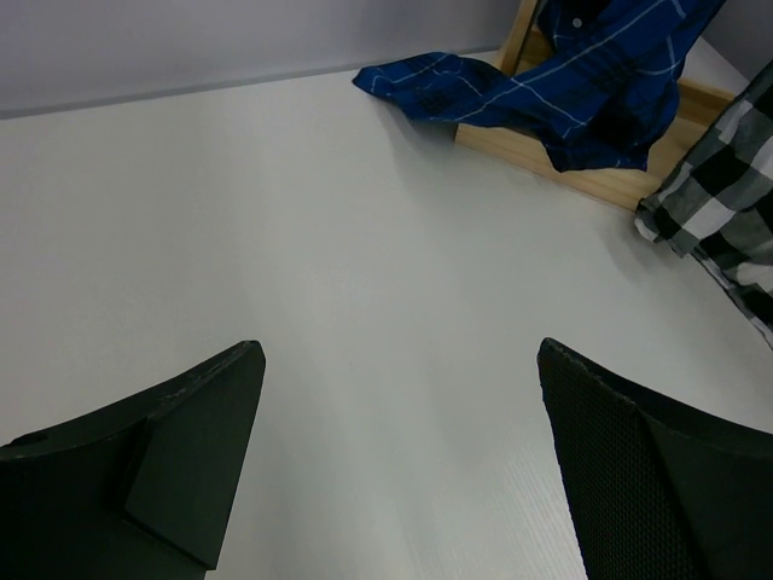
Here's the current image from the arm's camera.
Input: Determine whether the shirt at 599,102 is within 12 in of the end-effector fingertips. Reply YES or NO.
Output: NO
